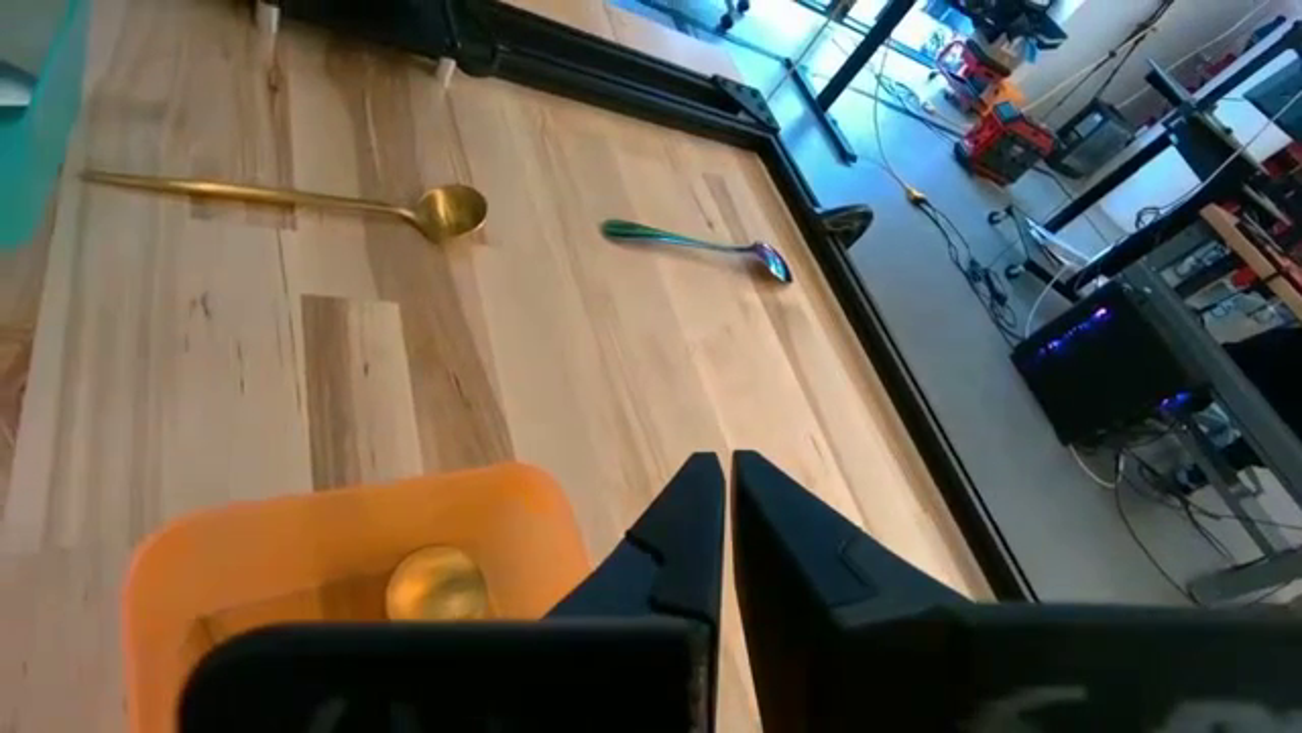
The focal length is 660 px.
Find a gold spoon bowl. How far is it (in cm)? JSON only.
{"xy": [436, 587], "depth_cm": 25.2}
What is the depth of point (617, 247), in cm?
44.8
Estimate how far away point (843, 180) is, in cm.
295.8
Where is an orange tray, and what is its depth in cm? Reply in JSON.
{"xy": [204, 571], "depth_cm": 22.7}
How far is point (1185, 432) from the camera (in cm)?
262.6
